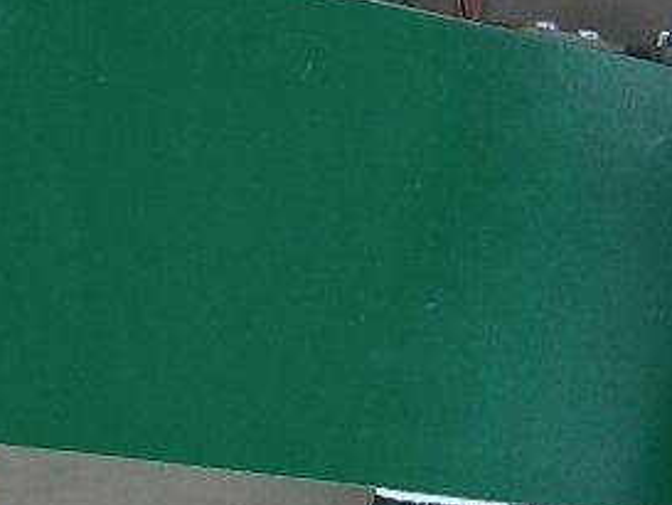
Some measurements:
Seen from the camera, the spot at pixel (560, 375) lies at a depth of 37.7 centimetres.
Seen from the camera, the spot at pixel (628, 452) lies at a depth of 39.1 centimetres.
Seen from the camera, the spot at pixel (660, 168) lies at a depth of 37.0 centimetres.
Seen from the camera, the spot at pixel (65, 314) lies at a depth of 32.8 centimetres.
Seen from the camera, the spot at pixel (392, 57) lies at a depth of 33.8 centimetres.
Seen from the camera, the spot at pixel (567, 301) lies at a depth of 37.2 centimetres.
